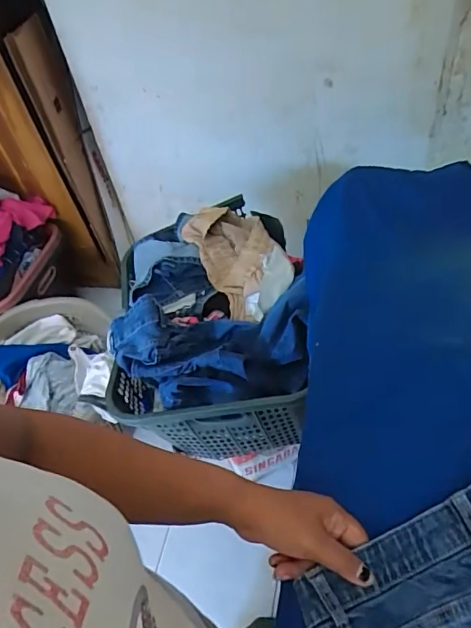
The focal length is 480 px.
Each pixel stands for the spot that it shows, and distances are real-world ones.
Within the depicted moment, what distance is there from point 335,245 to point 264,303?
24.3 centimetres

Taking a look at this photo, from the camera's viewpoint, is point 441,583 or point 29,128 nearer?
point 441,583

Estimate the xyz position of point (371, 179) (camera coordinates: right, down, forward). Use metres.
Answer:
(0.222, -0.219, 0.785)

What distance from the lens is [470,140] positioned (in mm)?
1287

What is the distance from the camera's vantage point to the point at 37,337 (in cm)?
149.2

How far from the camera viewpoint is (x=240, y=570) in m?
1.16

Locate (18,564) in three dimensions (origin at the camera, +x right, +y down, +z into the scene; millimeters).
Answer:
(-84, 97, 187)

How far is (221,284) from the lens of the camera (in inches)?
42.46

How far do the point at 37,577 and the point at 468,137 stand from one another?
1414 millimetres

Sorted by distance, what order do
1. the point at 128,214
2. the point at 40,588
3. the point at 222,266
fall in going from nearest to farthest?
the point at 40,588, the point at 222,266, the point at 128,214

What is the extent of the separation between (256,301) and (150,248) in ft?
1.23

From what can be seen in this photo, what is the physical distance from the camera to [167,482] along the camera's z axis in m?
0.41

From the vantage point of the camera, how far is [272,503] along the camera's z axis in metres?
0.41

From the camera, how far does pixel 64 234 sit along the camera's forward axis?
1.90 meters

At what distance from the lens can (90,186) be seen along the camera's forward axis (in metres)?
1.81

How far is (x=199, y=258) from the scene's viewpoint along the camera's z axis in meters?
1.12

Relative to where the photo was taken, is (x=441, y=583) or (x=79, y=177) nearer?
(x=441, y=583)

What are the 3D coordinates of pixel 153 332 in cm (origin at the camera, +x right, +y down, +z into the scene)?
(-15.8, 3.5, 92.8)

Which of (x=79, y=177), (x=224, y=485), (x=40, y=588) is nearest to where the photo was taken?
(x=40, y=588)

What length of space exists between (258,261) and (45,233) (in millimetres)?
1050

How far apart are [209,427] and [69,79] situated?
138.1cm

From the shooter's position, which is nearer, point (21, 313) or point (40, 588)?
point (40, 588)

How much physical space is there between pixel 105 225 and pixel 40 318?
0.54 m
